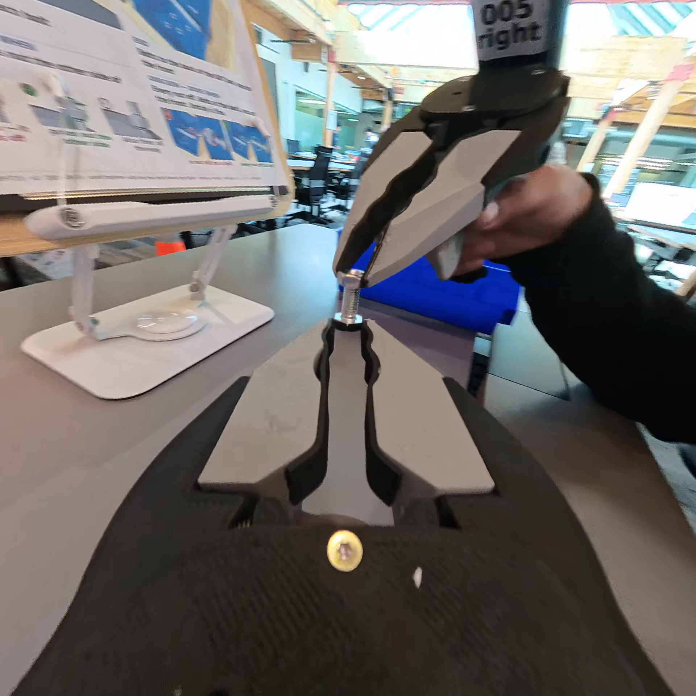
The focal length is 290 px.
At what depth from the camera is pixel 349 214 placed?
0.14 metres

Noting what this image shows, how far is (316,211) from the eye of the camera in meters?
4.26

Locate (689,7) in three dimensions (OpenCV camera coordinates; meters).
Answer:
(4.726, -4.716, 4.040)

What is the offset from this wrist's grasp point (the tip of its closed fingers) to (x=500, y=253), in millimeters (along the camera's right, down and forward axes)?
(118, -58, 73)

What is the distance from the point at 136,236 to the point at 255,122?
19.8 centimetres

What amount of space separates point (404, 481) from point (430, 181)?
0.431ft

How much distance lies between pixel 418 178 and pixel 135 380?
0.29 m

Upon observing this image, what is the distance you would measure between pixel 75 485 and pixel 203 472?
0.678 ft

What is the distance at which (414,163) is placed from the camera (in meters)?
0.15

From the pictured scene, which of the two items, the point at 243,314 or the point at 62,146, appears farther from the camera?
the point at 243,314

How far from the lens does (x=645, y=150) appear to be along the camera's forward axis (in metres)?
4.93

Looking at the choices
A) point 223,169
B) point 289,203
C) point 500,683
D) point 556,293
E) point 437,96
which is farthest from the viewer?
point 289,203

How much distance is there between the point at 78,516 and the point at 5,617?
0.155 feet

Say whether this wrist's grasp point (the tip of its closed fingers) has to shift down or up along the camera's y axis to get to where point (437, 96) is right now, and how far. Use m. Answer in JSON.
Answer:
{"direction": "up", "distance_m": 0.133}

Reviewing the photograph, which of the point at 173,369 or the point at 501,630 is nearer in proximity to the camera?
the point at 501,630

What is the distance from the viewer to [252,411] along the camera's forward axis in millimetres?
82

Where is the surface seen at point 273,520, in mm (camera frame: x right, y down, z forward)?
(-14, 34, 57)

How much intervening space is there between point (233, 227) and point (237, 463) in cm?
34.2

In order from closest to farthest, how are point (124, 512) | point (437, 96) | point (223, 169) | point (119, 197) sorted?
point (124, 512) → point (437, 96) → point (119, 197) → point (223, 169)

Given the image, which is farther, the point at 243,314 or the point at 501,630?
the point at 243,314

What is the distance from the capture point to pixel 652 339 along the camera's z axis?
264mm

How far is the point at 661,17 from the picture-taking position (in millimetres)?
4227

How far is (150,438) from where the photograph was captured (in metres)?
0.23

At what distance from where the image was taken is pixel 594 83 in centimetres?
492.3

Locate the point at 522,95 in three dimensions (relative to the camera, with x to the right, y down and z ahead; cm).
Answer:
(8.7, -12.6, 14.6)

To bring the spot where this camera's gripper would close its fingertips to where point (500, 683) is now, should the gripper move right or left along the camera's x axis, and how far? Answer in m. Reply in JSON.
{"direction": "right", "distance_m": 0.020}

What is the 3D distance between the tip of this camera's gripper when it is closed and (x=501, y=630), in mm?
126
